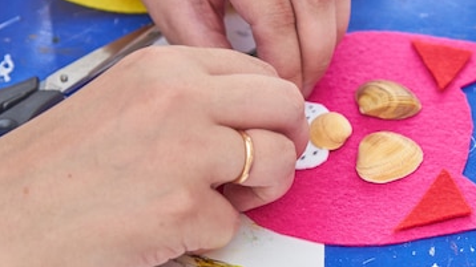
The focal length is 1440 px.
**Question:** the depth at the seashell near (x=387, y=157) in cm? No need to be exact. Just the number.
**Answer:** 45

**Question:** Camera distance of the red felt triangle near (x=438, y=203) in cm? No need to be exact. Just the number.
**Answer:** 44

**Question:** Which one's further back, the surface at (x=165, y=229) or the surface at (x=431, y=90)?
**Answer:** surface at (x=431, y=90)

